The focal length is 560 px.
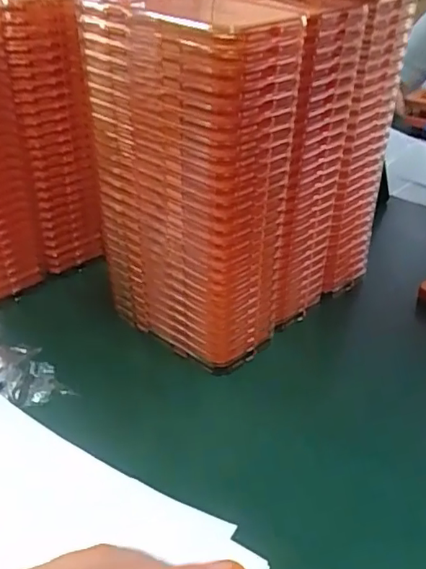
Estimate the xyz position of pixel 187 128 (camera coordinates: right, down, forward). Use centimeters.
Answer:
(-1.7, -10.8, 39.9)

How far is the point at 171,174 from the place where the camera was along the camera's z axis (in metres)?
0.428

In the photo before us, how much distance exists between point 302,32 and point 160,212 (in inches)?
6.66

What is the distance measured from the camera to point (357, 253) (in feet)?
1.989

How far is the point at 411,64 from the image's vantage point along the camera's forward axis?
128.3 cm

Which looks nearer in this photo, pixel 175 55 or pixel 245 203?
pixel 175 55

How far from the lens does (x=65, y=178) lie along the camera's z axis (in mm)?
616

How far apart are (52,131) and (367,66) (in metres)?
0.311

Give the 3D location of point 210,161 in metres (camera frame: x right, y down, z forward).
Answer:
(-0.002, -0.085, 0.394)

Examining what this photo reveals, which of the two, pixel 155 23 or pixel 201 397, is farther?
pixel 201 397

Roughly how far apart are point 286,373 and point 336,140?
0.673ft

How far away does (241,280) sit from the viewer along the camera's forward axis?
1.470 ft

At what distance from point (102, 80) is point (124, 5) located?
56 millimetres

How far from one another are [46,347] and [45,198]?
0.167 m

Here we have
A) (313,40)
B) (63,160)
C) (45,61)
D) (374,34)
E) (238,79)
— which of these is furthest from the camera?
(63,160)

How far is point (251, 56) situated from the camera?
35.3 cm

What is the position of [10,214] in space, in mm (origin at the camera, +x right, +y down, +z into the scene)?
(-205, -70, 586)

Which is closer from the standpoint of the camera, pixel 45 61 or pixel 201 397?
pixel 201 397

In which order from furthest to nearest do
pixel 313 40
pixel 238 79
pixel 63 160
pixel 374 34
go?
pixel 63 160, pixel 374 34, pixel 313 40, pixel 238 79

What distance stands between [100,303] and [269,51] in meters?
0.337

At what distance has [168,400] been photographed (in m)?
0.473

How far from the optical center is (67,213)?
63.9 cm

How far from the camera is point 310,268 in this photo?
0.544 meters
